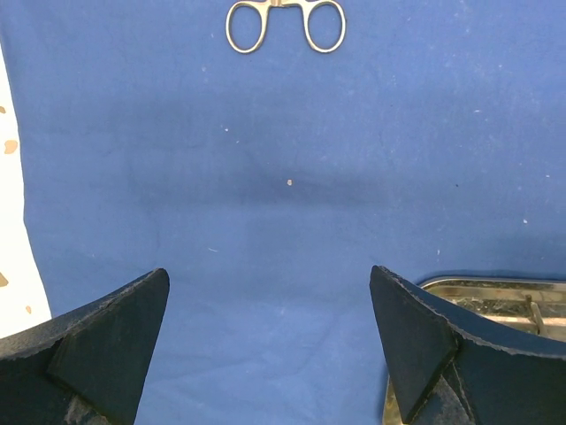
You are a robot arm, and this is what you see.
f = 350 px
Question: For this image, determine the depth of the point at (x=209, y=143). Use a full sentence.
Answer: In this image, the depth of the point at (x=209, y=143) is roughly 22.7 centimetres.

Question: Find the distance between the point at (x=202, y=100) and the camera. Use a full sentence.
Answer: The distance from the camera to the point at (x=202, y=100) is 21.9 centimetres.

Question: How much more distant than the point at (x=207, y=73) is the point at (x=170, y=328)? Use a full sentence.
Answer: The camera's distance to the point at (x=170, y=328) is greater than its distance to the point at (x=207, y=73) by 6.1 centimetres.

